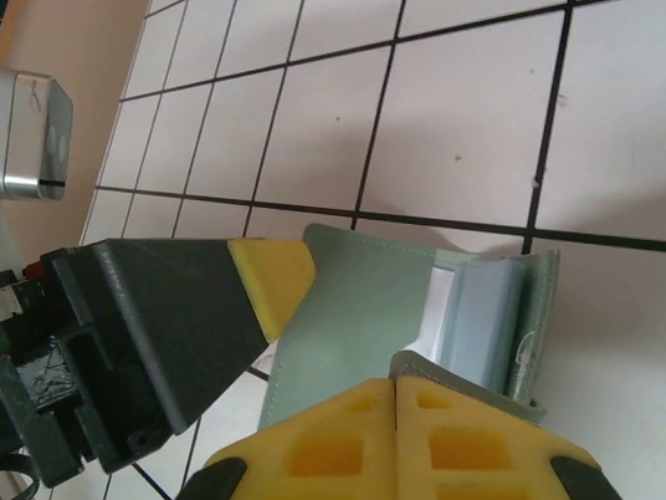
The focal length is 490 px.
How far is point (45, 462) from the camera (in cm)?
13.7
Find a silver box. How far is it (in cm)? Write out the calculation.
Position in the image: (25, 133)
Opposite edges: (30, 72), (30, 198)
Size in pixels = 198 - 72 = 126 px
Real size ~ 4.1 cm
Depth = focal length * real size / size in pixels = 490 * 4.1 / 126 = 15.9 cm
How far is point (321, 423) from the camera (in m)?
0.07
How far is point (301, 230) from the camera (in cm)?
29.1
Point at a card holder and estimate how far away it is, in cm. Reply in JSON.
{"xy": [362, 320], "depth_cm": 24.3}
